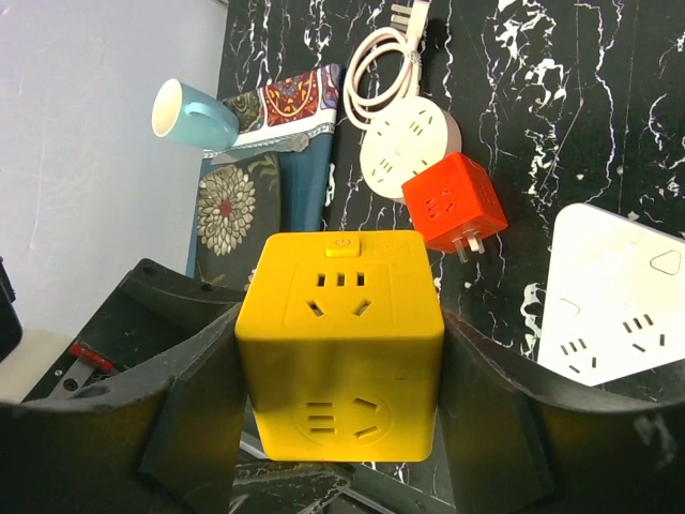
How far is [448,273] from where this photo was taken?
391 mm

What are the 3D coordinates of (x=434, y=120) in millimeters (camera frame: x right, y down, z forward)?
(80, -130, 385)

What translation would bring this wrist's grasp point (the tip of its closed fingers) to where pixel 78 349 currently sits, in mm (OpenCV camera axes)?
(-121, 21, 40)

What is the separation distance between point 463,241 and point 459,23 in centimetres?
22.4

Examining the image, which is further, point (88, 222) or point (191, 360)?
point (88, 222)

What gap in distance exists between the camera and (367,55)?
487 millimetres

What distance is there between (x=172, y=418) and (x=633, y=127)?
357mm

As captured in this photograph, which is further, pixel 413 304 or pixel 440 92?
pixel 440 92

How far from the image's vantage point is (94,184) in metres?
0.626

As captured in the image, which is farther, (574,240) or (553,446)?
(574,240)

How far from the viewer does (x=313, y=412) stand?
128mm

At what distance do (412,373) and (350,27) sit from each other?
505 millimetres

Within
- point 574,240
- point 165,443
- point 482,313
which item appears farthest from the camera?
point 482,313

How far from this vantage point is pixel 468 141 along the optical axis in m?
0.392

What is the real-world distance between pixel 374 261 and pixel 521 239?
0.830ft

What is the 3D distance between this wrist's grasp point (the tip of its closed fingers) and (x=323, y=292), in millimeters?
24

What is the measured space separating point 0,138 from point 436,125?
22.01 inches

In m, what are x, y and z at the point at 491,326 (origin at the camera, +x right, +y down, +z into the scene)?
(0.125, 0.055, 0.360)

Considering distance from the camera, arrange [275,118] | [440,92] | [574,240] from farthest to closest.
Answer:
[275,118]
[440,92]
[574,240]

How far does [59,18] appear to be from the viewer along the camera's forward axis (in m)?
0.582

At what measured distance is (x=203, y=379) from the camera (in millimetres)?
95

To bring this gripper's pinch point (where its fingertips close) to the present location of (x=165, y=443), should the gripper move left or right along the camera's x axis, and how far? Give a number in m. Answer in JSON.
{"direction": "left", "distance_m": 0.031}

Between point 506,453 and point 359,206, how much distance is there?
0.405 metres

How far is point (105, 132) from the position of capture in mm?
632

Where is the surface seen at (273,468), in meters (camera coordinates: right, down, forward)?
(-0.025, 0.072, 0.145)

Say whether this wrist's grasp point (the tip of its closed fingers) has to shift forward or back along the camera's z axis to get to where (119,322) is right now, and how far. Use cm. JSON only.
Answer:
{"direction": "forward", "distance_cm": 5.8}

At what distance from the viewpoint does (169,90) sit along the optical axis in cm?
58.5
